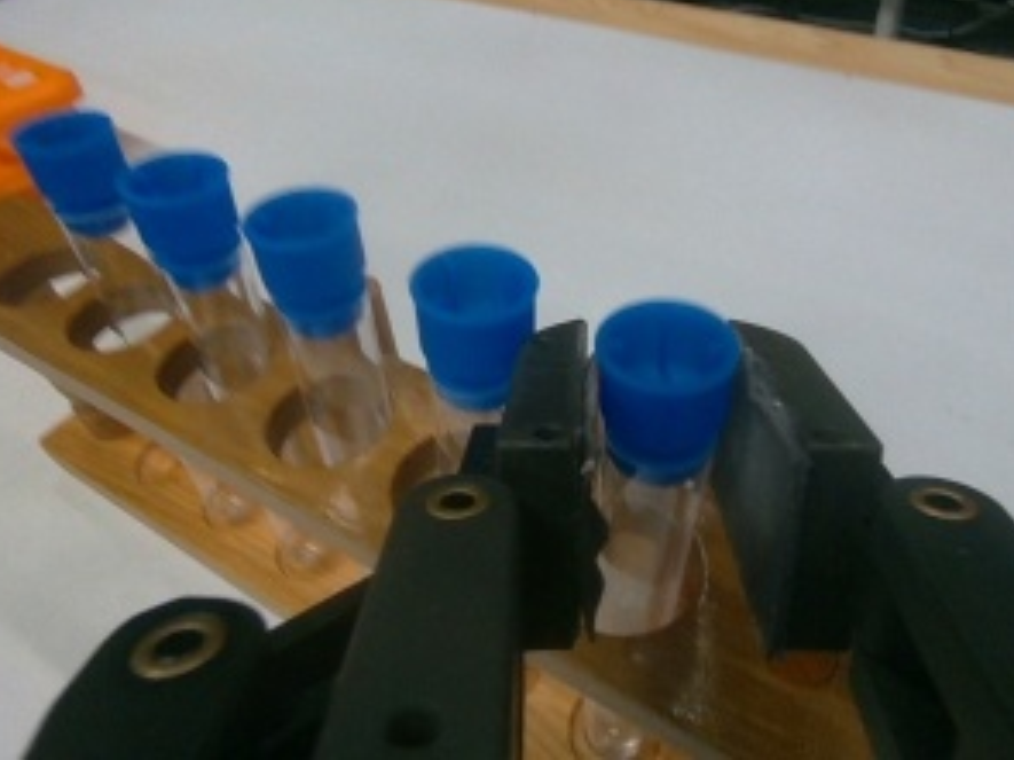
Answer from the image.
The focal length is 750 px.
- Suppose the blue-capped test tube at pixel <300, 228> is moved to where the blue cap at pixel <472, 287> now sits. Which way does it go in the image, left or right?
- right
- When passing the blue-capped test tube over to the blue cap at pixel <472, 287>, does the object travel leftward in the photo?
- no
